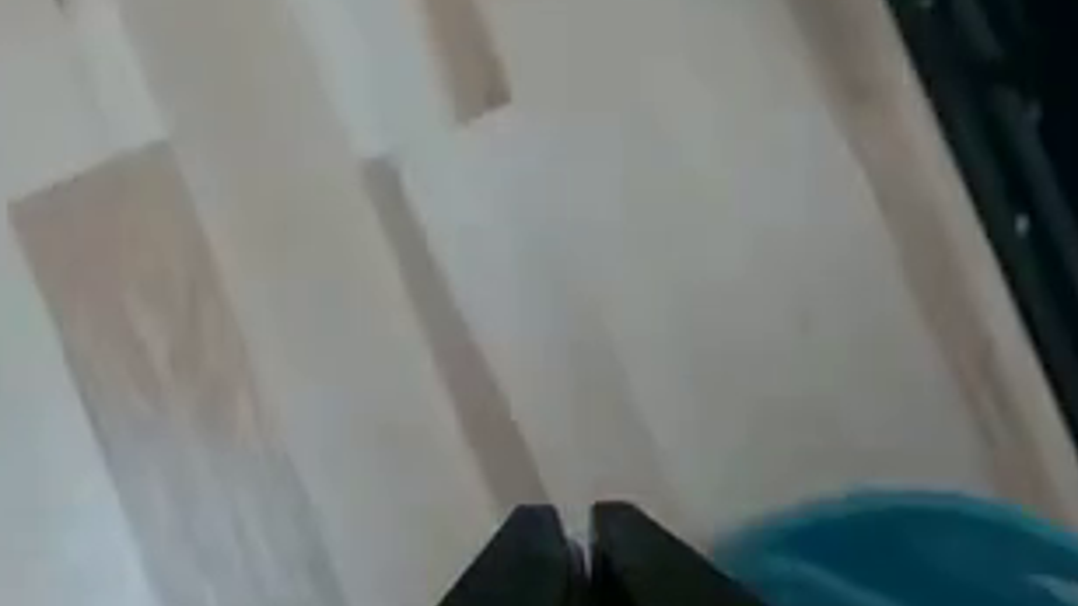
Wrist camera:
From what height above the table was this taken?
about 28.5 centimeters
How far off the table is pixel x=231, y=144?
about 0.0 centimeters
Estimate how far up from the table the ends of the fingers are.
about 17.5 centimeters
